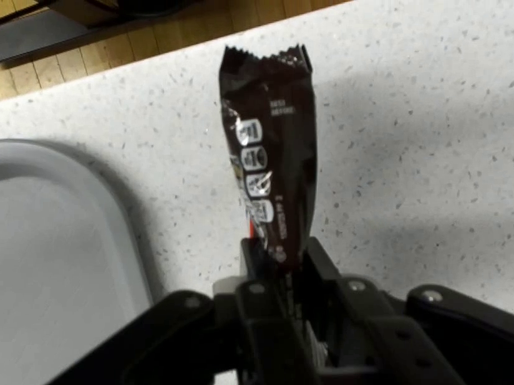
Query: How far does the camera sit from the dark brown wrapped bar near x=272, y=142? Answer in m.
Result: approx. 0.132 m
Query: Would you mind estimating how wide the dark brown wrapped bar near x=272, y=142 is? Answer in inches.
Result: approx. 0.9 in
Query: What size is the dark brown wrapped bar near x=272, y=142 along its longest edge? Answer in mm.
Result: approx. 72 mm
